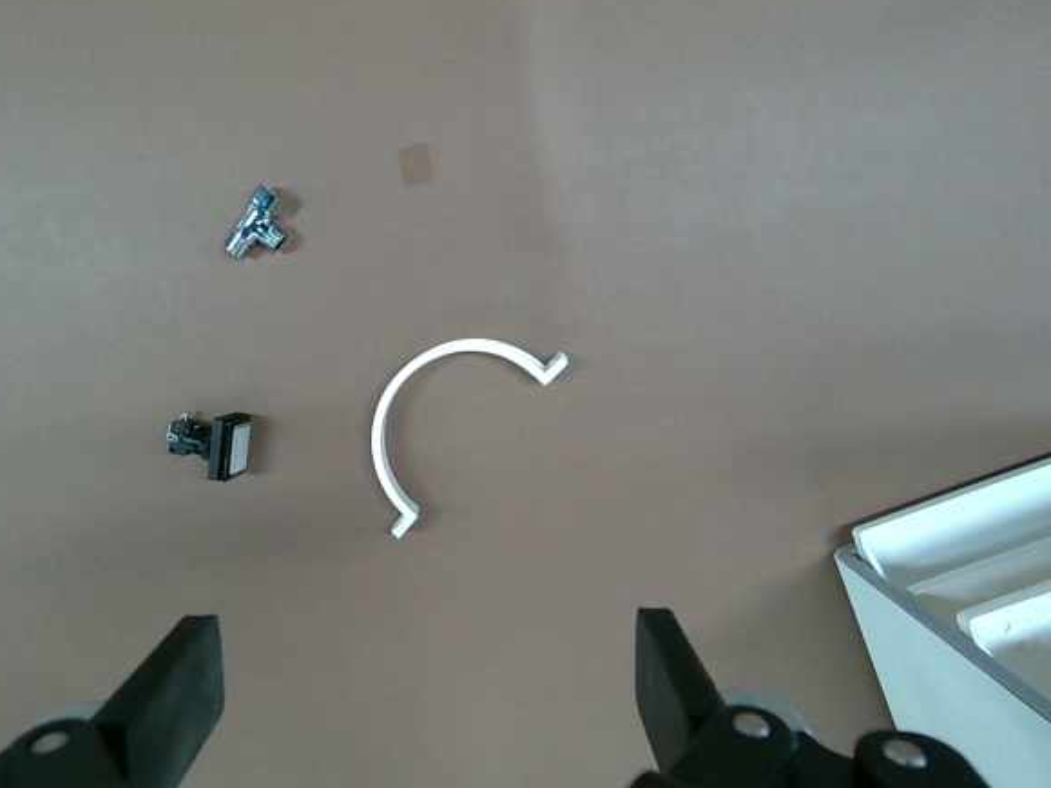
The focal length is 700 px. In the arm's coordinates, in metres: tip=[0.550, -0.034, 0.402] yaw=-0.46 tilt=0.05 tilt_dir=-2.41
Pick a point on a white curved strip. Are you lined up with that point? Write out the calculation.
White curved strip: at (546, 372)
Spot straight below the gripper: (473, 371)
Error right in the image: about 0.057 m
Error up in the image: about 0.002 m
Image right, in the arm's axes = (cos(yaw), sin(yaw)) = (cos(-0.46), sin(-0.46)) = (0.896, -0.444)
Image up, in the arm's axes = (-sin(yaw), cos(yaw)) = (0.444, 0.896)
Move = error right * image right + error up * image up = 0.057 * (0.896, -0.444) + 0.002 * (0.444, 0.896) = (0.052, -0.024) m
Target = tip + move = (0.550, -0.034) + (0.052, -0.024) = (0.602, -0.058) m
Length of the move = sqrt(0.052^2 + (-0.024)^2) = 0.057 m
Lined up (within 0.02 m)? 0.057 >= 0.02, so no
